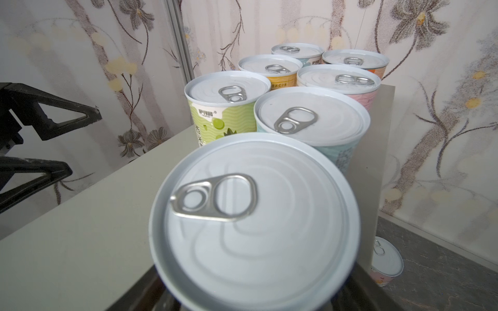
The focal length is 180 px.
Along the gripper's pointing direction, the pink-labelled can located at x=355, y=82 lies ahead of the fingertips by 10.7 centimetres.
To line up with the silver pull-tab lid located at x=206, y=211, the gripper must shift left.
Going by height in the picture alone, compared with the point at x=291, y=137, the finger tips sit lower.
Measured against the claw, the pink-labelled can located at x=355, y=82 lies right.
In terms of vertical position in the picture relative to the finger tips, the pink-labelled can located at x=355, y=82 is further up.
